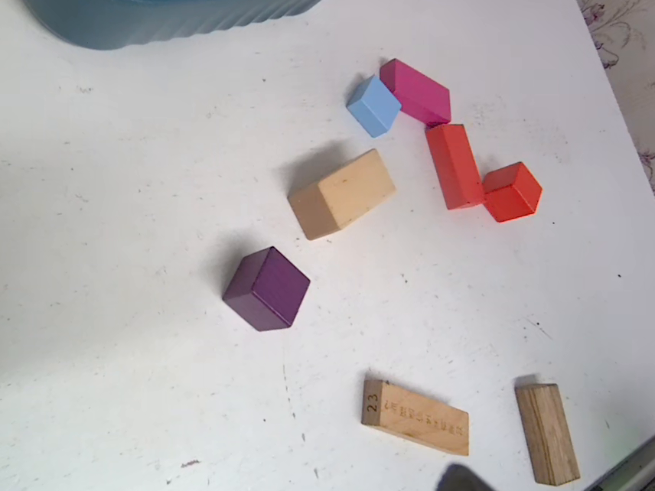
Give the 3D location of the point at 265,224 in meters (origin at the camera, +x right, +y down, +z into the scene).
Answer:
(-0.039, -0.012, 0.310)

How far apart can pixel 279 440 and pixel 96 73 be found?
210 millimetres

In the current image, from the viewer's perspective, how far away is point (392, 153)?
40.4 centimetres

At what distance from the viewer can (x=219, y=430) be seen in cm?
26.4

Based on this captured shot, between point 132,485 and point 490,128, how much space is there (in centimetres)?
40.4

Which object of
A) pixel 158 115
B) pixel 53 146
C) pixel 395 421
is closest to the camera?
pixel 53 146

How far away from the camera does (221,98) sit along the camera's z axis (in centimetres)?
30.7

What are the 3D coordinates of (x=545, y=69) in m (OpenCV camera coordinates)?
(0.210, -0.170, 0.595)

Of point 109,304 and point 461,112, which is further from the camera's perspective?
point 461,112

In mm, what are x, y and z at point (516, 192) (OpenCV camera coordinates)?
(134, -40, 444)

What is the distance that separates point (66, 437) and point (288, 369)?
0.126m

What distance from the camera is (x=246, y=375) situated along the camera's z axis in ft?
0.925

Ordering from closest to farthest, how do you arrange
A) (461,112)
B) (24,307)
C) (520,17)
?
(24,307), (461,112), (520,17)

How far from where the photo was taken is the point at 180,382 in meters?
0.254

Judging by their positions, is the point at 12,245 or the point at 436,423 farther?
the point at 436,423

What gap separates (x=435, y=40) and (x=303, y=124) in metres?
0.189

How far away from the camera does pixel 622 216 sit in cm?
61.8

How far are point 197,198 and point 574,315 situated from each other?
36.1 cm

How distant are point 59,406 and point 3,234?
0.077 m

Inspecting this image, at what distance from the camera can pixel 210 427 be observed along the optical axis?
0.261 m

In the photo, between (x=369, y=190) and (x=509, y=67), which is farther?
(x=509, y=67)

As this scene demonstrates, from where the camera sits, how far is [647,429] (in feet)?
1.784

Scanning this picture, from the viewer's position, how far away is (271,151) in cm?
32.6
